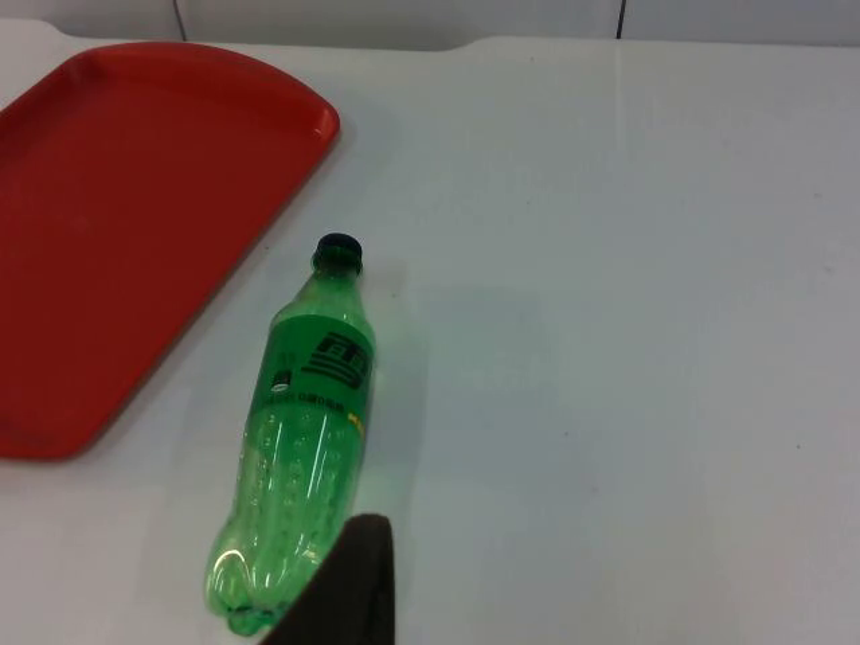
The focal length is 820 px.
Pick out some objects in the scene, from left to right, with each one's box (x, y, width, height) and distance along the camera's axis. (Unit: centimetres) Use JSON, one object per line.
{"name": "red tray", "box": [0, 43, 339, 417], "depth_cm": 61.0}
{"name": "green plastic bottle", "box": [206, 234, 168, 402], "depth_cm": 39.6}

